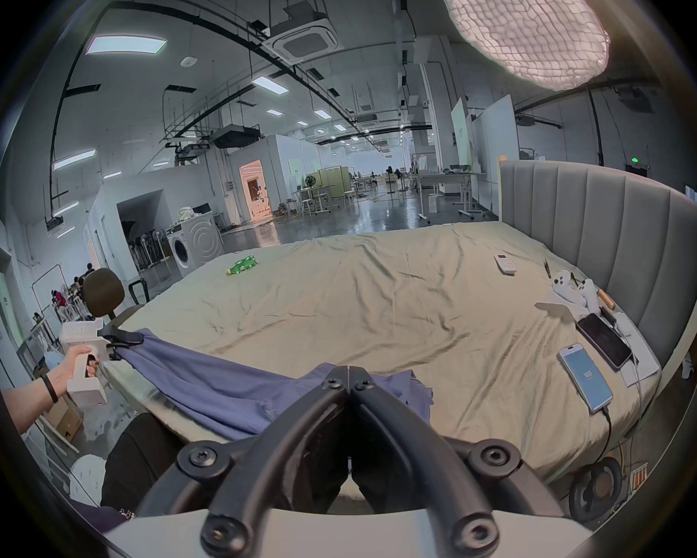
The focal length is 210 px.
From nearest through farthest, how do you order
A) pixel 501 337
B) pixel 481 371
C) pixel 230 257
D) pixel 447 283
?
pixel 481 371, pixel 501 337, pixel 447 283, pixel 230 257

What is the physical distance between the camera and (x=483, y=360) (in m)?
0.314

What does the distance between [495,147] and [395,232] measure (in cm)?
287.1

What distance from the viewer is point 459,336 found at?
38.3 cm

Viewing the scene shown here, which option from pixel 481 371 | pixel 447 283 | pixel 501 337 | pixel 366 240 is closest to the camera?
pixel 481 371

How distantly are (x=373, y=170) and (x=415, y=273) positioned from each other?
22.700 ft

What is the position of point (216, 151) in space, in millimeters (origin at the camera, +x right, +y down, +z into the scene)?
(-4755, -4573, 5776)

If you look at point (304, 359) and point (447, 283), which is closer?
point (304, 359)

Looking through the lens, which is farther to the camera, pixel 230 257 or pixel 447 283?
pixel 230 257

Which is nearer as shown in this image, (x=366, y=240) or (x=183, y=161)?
(x=366, y=240)

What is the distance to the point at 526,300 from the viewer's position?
411 millimetres

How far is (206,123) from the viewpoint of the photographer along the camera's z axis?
16.065 feet

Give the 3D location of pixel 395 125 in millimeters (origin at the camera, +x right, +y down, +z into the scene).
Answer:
(1644, -5379, 6049)

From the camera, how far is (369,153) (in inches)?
249.22

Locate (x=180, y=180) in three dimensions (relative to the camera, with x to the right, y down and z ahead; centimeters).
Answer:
(-573.0, -333.7, 523.6)

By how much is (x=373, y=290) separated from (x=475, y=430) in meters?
0.442

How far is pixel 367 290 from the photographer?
60.6 centimetres

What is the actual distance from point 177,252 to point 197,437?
311.5 centimetres

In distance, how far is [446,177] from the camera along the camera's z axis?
2.796m

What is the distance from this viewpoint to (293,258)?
997 mm

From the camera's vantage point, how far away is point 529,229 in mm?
713

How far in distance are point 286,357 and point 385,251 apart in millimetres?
590

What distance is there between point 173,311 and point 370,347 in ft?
2.831
